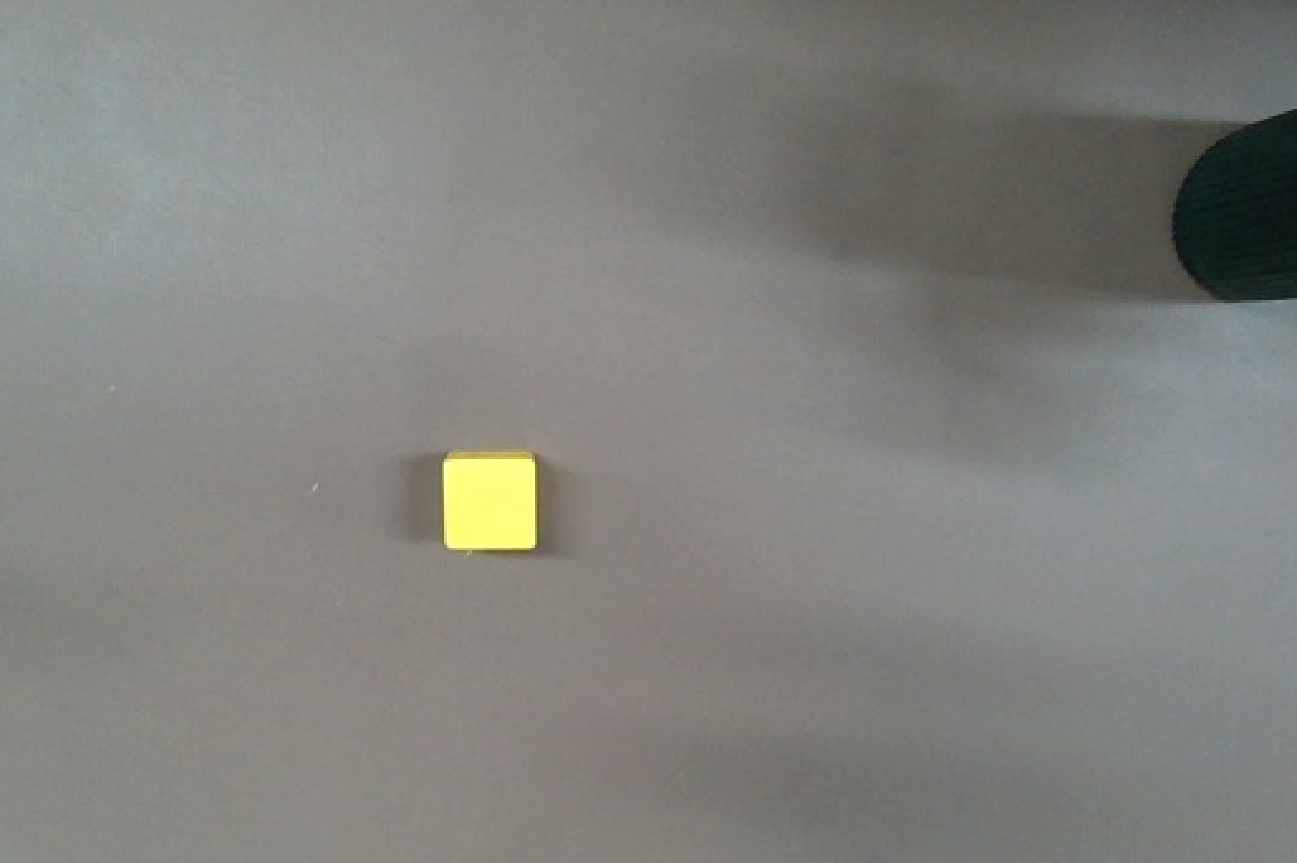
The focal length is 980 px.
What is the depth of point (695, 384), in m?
0.562
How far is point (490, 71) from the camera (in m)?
0.531
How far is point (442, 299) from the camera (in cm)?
55.5
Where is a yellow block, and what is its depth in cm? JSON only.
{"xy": [488, 485], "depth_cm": 52.4}
